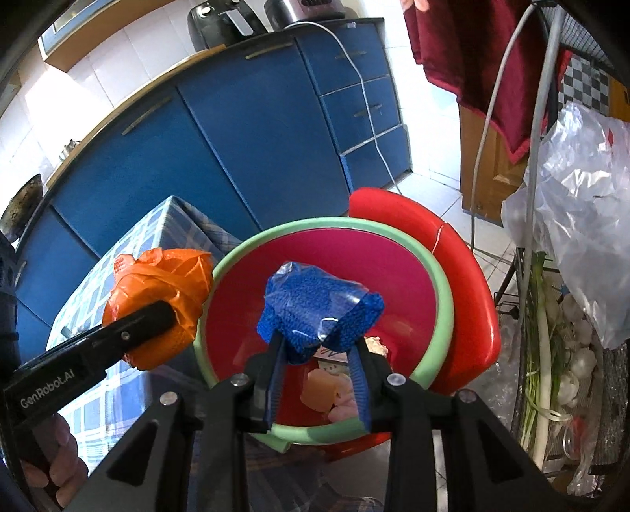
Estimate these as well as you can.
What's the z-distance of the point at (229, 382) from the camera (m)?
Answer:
Approximately 0.075 m.
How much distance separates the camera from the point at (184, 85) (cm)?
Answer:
Maybe 40.4 cm.
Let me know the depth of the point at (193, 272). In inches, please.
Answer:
It's roughly 5.9 in from the lens.
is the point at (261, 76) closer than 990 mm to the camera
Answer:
Yes
